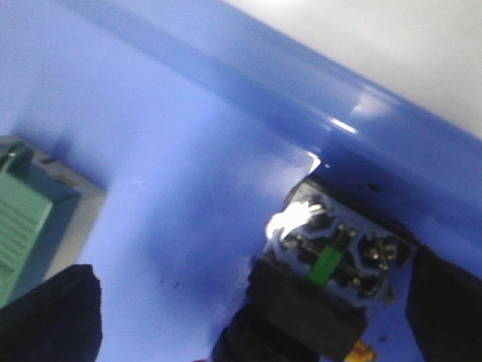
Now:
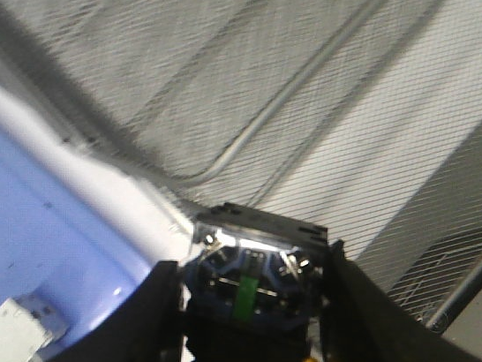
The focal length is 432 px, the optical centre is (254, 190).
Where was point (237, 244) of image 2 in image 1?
moved
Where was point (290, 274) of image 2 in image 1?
moved
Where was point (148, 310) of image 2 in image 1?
on the gripper
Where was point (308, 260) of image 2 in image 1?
moved
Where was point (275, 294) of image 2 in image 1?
moved
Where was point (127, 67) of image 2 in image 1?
out of view
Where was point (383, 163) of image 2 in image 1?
out of view
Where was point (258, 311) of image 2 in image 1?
moved
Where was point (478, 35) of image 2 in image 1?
out of view
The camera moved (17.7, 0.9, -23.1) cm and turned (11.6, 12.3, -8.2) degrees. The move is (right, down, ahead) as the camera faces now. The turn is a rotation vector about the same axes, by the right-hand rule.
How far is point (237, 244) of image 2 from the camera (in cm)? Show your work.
Match in image 1: it moved, so can't triangulate
Estimated depth ~ 10.8 cm
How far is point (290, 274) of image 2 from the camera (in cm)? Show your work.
Match in image 1: it moved, so can't triangulate
Estimated depth ~ 10.6 cm
